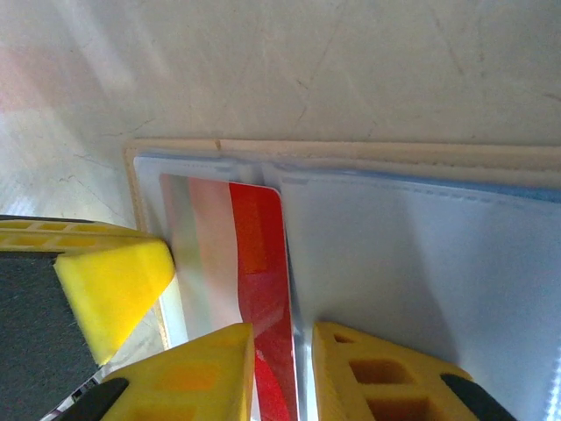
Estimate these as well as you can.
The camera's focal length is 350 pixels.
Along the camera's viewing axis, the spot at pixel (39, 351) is 3.6 inches out.
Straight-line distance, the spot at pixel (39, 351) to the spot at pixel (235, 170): 2.8 inches.
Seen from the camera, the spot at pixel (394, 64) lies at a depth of 2.4 inches.
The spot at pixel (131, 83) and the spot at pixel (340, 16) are 3.3 inches apart.
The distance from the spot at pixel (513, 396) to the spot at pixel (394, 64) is 2.6 inches.
